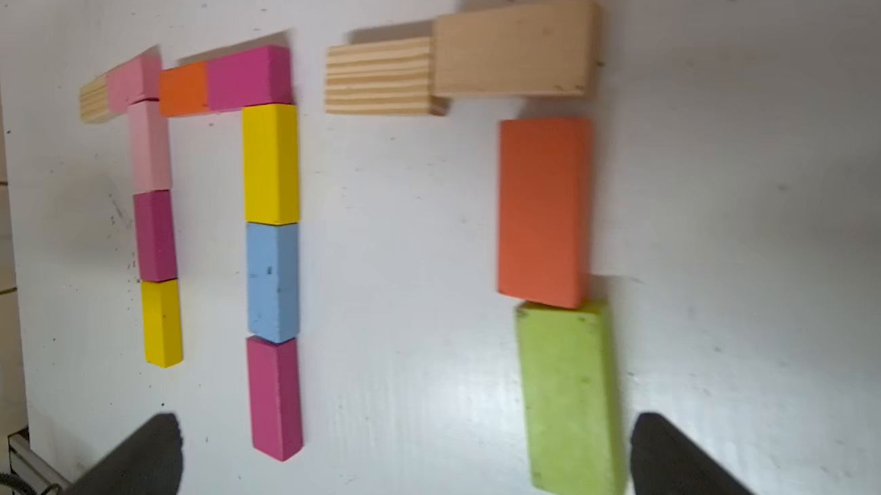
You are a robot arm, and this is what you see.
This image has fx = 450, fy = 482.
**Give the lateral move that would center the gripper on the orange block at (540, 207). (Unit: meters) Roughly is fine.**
0.05 meters to the right

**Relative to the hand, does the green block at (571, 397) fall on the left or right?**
right

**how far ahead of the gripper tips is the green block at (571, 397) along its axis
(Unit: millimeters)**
~47 millimeters

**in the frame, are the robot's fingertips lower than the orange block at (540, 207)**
yes

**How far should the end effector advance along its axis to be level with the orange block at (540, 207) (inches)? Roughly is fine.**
~3 inches

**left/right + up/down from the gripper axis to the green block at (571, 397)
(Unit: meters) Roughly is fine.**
0.06 meters to the right, 0.04 meters down

